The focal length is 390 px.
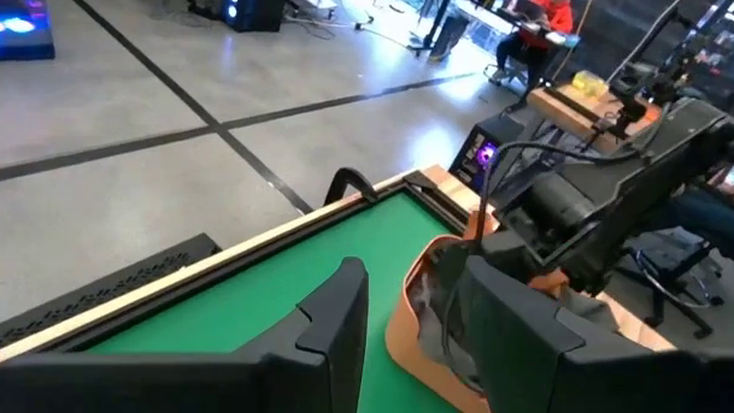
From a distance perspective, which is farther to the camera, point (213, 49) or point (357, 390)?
point (213, 49)

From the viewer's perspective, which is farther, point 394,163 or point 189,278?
point 394,163

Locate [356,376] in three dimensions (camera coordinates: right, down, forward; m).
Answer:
(-0.002, 0.036, 0.083)

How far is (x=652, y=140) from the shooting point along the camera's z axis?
402 mm

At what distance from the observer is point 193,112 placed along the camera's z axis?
7.557ft

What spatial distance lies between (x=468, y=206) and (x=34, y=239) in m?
1.496

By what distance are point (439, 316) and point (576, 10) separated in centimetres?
514.5

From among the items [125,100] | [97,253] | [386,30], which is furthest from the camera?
[386,30]

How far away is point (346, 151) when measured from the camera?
8.333 ft

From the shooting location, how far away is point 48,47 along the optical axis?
87.76 inches

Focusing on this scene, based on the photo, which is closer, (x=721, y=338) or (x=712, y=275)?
(x=721, y=338)

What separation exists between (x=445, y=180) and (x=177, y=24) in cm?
307.3

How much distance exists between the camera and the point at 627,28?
4082 mm

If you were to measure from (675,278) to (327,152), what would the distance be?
2.594 m

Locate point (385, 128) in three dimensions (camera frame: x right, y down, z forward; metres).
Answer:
(0.140, -0.597, 2.988)

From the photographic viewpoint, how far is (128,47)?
2.632 meters

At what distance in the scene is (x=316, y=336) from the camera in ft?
0.206

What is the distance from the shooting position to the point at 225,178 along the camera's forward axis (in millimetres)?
1954

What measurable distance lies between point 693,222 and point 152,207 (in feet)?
9.092

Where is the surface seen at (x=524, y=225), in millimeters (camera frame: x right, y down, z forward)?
(162, 20, 394)

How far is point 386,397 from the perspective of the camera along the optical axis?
499 mm

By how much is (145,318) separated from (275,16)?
369.9 centimetres

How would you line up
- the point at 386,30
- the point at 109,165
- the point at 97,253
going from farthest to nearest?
1. the point at 386,30
2. the point at 109,165
3. the point at 97,253
